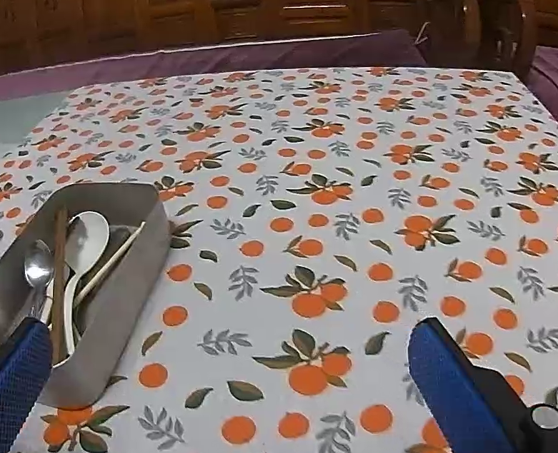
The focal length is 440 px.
How far is the spot at (x=186, y=449) from me, looking through this camera (mm)? Answer in JSON.
Answer: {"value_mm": 251}
camera to the spot at (x=4, y=124) longer than camera to the spot at (x=210, y=288)? Answer in JSON.
Answer: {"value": true}
Need to know if the spot at (x=248, y=48) is further from the camera than the spot at (x=310, y=297). Answer in JSON.
Answer: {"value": true}
What's the front-to-back distance from the spot at (x=541, y=246) to the spot at (x=75, y=38), relative to the camera (mm)? Answer in JSON.
Answer: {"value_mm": 1014}
